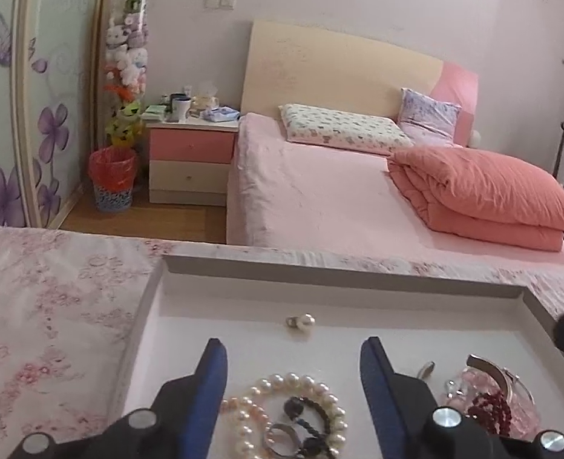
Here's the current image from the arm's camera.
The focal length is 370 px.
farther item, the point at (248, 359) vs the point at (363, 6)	point at (363, 6)
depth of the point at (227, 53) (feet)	6.4
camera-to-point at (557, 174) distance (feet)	6.9
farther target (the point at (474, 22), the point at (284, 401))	point at (474, 22)
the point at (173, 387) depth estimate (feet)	0.3
